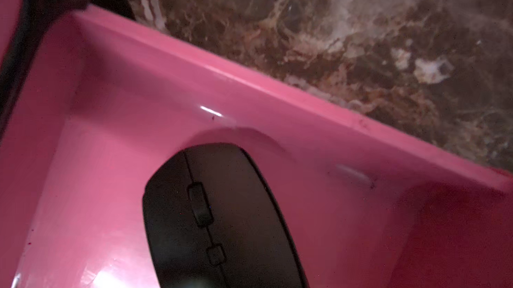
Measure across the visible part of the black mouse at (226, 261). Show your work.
True span ≈ 5.6 cm
Edges: (159, 285), (291, 238)
Span in the image = √((291 - 159)² + (285 - 238)²) = 140 px
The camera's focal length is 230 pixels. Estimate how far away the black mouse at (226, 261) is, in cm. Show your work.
Depth = focal length · true span / span in the image = 230 · 5.6 / 140 = 9.2 cm
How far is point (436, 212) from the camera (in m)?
0.103
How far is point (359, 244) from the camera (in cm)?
11.5
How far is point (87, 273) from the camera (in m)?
0.125
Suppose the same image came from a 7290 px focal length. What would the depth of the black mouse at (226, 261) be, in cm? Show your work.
Depth = focal length · true span / span in the image = 7290 · 5.6 / 140 = 291.6 cm
